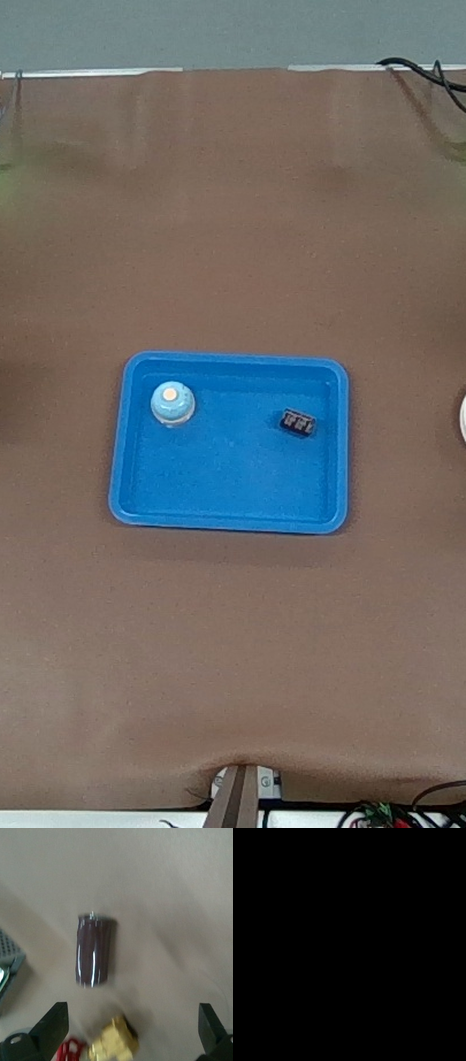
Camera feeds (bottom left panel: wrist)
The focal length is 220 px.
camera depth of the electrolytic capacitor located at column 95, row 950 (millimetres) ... 194
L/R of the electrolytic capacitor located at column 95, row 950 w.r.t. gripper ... left
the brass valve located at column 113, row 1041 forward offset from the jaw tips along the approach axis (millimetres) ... 34
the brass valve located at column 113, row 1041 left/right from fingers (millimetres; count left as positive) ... +21
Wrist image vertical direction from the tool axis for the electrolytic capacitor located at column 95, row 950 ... up
